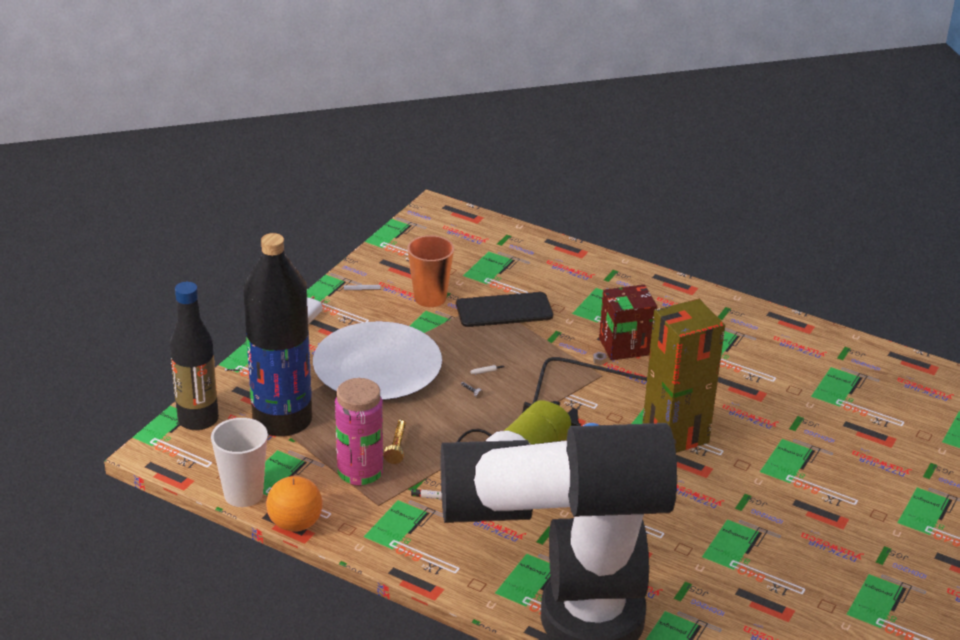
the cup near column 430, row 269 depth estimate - 2.65 m
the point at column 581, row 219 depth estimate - 4.66 m
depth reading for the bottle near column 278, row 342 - 2.33 m
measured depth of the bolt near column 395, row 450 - 2.37 m
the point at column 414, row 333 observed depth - 2.61 m
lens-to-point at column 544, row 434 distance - 2.22 m
